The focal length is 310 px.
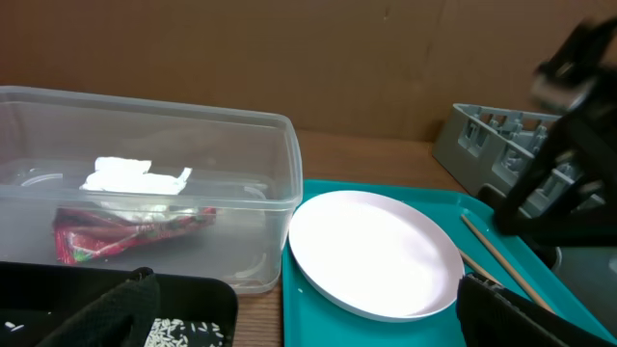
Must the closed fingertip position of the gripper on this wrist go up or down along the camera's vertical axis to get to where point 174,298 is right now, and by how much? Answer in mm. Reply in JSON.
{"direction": "down", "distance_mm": 61}

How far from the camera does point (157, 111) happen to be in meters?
0.358

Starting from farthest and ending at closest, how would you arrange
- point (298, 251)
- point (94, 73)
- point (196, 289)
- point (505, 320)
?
1. point (94, 73)
2. point (298, 251)
3. point (196, 289)
4. point (505, 320)

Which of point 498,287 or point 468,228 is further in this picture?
point 468,228

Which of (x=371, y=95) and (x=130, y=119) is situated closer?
(x=130, y=119)

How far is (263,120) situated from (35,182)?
0.880 ft

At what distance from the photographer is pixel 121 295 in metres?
0.077

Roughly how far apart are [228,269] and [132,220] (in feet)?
0.283

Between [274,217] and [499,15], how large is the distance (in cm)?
58.2

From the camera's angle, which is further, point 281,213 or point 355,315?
point 355,315

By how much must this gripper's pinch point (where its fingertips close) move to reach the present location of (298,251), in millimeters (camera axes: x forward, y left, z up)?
(215, 10, -42)

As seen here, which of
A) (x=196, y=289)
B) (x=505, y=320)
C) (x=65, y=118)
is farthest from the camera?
(x=65, y=118)

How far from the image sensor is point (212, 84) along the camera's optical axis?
56.4cm

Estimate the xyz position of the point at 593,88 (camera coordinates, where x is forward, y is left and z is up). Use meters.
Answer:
(0.194, -0.178, 0.054)

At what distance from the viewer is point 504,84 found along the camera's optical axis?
2.061 ft

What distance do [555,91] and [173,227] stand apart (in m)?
0.289

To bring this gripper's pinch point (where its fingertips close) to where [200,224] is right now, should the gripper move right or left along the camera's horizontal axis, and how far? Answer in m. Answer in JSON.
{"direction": "left", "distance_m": 0.081}

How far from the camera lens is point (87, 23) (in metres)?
0.495

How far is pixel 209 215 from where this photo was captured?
22.9 cm

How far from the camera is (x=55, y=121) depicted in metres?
0.346

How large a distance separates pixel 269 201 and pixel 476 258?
0.913 feet

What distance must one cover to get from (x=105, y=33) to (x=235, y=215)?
18.44 inches

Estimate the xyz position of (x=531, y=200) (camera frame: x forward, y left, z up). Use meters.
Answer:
(0.405, -0.290, -0.034)

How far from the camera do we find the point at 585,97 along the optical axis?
195 mm

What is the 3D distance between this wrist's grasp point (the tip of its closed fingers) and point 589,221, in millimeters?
164

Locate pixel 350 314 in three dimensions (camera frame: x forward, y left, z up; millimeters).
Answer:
(278, -36, -125)

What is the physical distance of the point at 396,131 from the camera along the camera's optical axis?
65.4 centimetres
